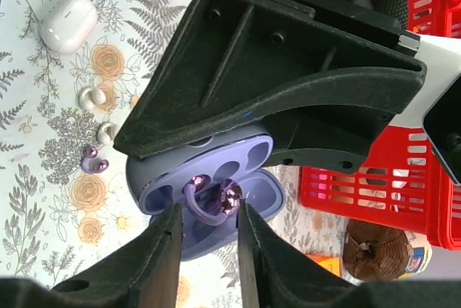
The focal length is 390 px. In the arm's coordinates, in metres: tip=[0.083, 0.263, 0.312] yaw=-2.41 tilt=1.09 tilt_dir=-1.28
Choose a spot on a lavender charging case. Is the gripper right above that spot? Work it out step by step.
Lavender charging case: pixel (235, 154)
Going straight down, the gripper lands at: (195, 208)
Gap right in the image ~ 0.014 m
Gap up in the image ~ 0.022 m
Image right, in the arm's axes = (cos(yaw), sin(yaw)) = (cos(-2.41), sin(-2.41)) = (-0.744, -0.668)
Image up, in the arm's axes = (-sin(yaw), cos(yaw)) = (0.668, -0.744)
Move = gap right * image right + gap up * image up = 0.014 * (-0.744, -0.668) + 0.022 * (0.668, -0.744) = (0.004, -0.026) m
New position = tip + move = (0.083, 0.263) + (0.004, -0.026) = (0.087, 0.237) m
Length of the move = sqrt(0.004**2 + (-0.026)**2) = 0.026 m
Lined up (within 0.02 m)? 0.026 >= 0.02, so no
